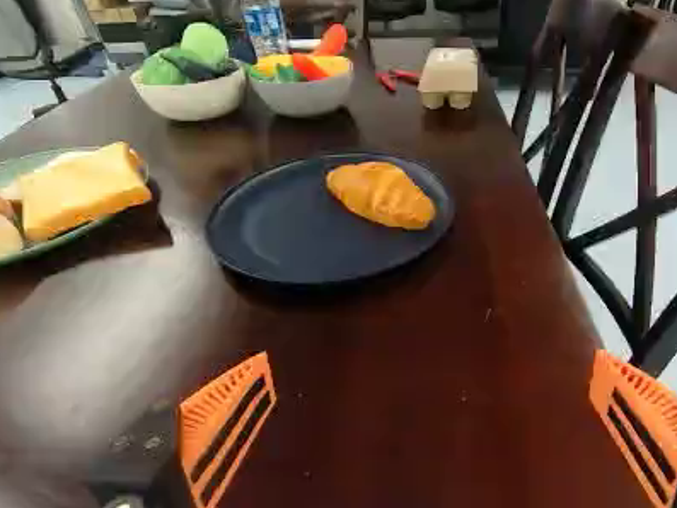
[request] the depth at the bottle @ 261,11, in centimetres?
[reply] 73.2cm
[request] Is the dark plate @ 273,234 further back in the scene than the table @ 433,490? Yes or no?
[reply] Yes
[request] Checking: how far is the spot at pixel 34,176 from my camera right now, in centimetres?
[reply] 52.6cm
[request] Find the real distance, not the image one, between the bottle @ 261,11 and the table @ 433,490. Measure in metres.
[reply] 0.757m
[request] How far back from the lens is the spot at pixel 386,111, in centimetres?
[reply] 70.1cm
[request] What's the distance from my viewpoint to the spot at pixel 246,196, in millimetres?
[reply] 504mm
